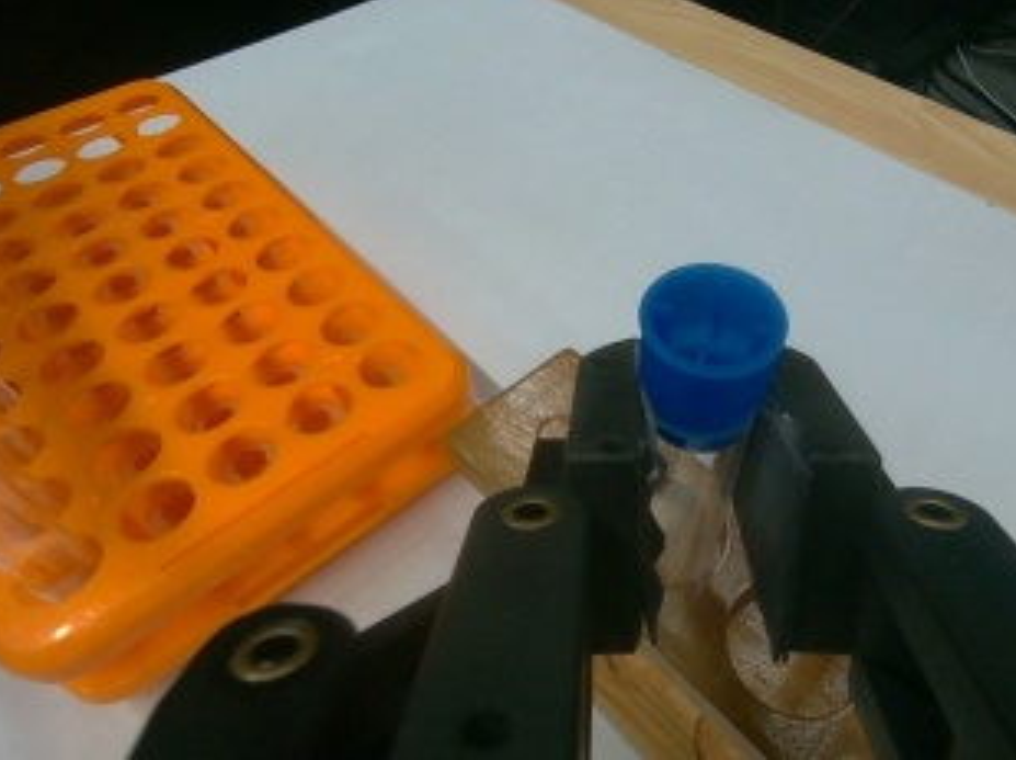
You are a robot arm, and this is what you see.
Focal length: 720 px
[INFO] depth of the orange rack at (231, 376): 20.3 centimetres
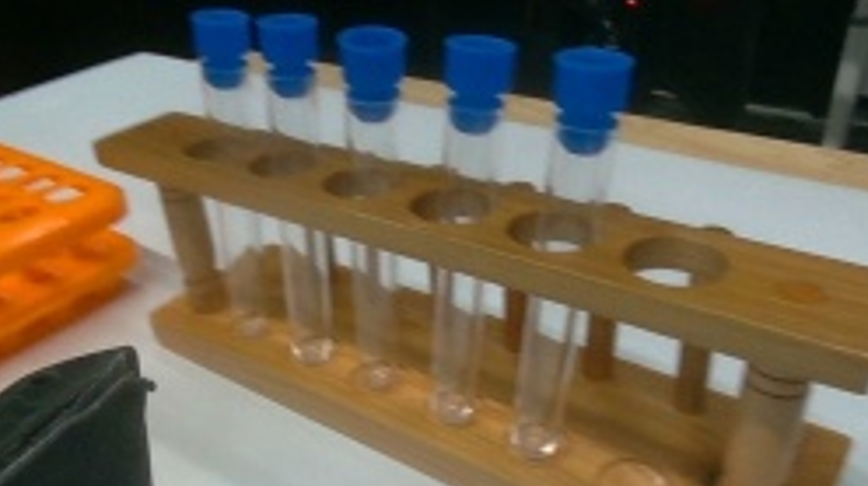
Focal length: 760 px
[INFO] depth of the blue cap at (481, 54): 17.2 centimetres
